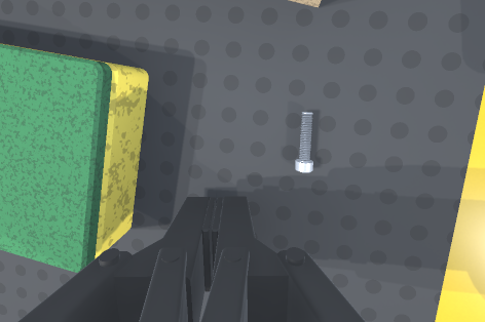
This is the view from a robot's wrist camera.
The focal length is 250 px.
(1) What left-right and up-down translation of the end effector aligns it with the bolt, leaving depth alone (cm)?
Solution: right by 3.1, up by 3.2
(2) Left or right: which way must the jaws travel to line up with the spot at pixel column 179, row 122?
Solution: left
(3) Find how much the sponge at column 57, row 153 is above or below the end effector axis, per the wrist camera. [cm]
Solution: up by 3.3
